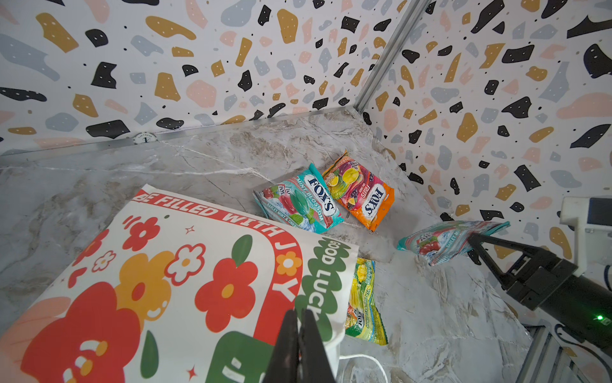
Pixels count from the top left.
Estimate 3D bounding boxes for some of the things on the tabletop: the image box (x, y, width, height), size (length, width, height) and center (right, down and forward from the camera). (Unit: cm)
orange purple candy bag: [323, 151, 71, 80]; [16.3, 11.3, 3.9]; [11.7, 0.3, 49.8] cm

